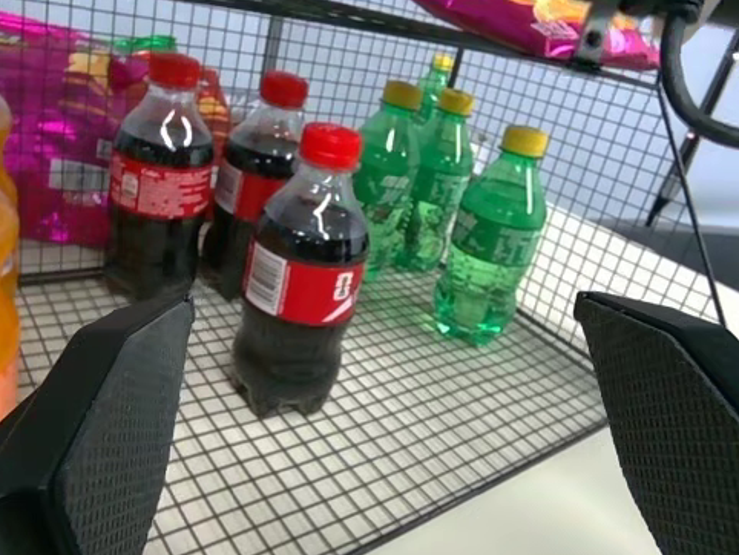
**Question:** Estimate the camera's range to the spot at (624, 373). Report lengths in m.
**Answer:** 0.091m

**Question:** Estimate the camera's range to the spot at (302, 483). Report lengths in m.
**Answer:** 0.288m

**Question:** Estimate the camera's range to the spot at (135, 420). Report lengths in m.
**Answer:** 0.075m

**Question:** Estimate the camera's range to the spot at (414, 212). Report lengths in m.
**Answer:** 0.497m

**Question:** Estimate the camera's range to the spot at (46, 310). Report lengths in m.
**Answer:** 0.354m

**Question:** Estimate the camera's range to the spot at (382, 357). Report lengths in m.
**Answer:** 0.405m

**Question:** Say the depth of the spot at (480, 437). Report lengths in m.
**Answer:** 0.354m

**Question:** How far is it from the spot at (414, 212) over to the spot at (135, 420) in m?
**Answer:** 0.433m

